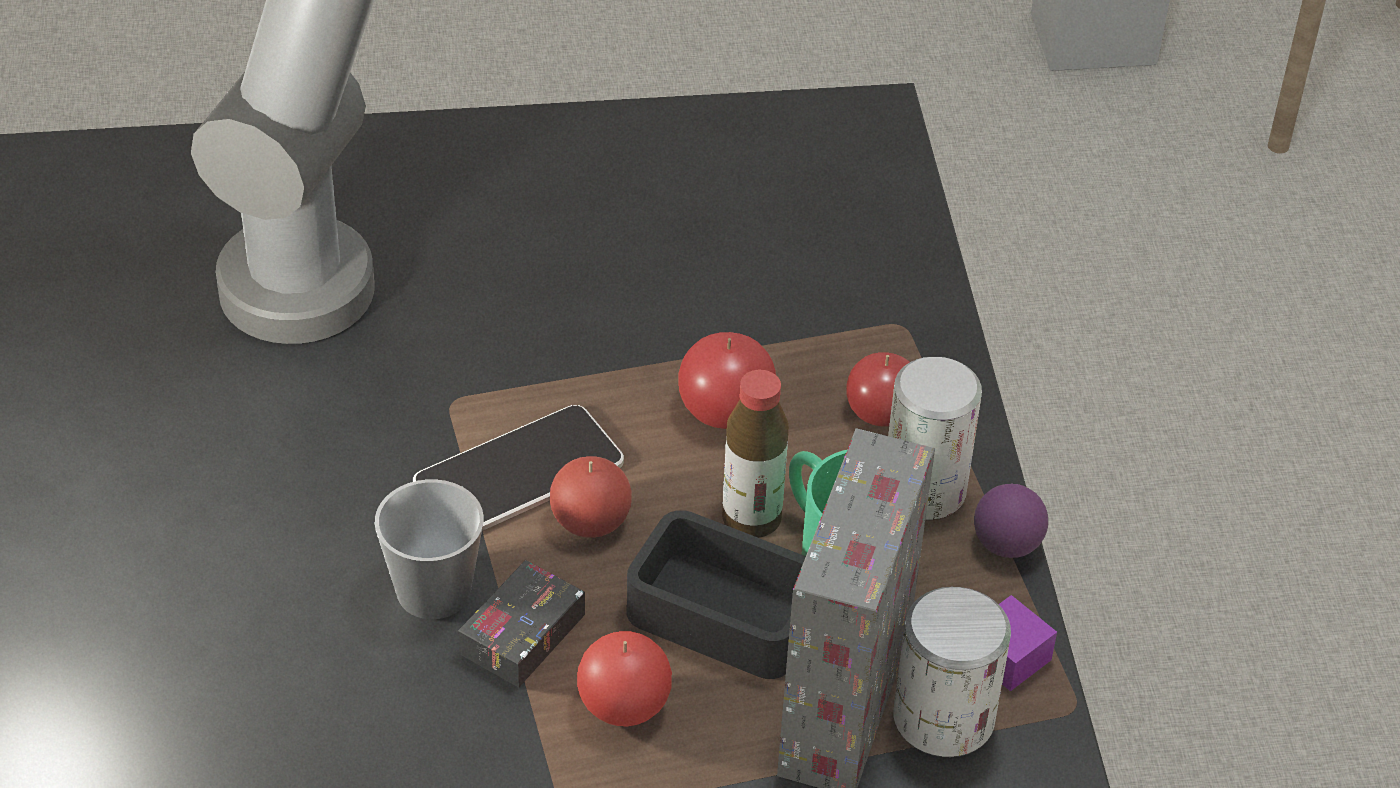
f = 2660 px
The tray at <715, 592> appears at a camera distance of 2.01m.
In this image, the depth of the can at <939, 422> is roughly 1.98m.
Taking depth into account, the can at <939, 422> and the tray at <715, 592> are 0.21m apart.
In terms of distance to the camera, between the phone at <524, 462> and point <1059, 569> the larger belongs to point <1059, 569>.
